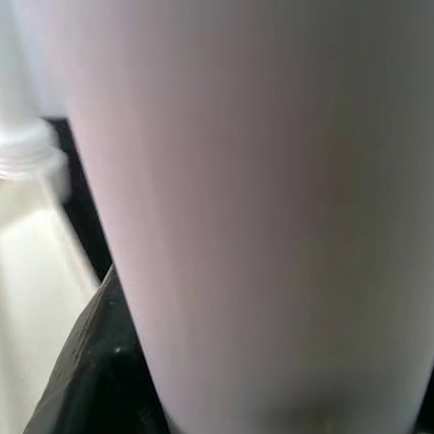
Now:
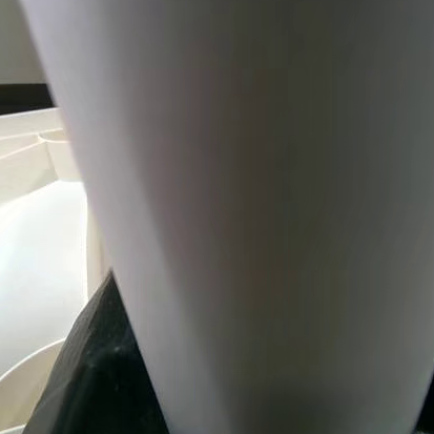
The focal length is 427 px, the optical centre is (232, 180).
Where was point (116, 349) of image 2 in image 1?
on the gripper
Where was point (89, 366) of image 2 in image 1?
on the gripper
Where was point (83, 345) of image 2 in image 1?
on the gripper
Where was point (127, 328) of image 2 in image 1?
on the gripper
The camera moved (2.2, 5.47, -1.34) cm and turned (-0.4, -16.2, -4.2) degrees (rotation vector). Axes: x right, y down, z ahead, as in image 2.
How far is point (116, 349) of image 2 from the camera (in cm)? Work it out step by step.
Match in image 1: it moves with the camera, so can't triangulate
Depth ≈ 6.0 cm
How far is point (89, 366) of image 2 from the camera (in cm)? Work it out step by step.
Match in image 1: it moves with the camera, so can't triangulate
Depth ≈ 5.8 cm
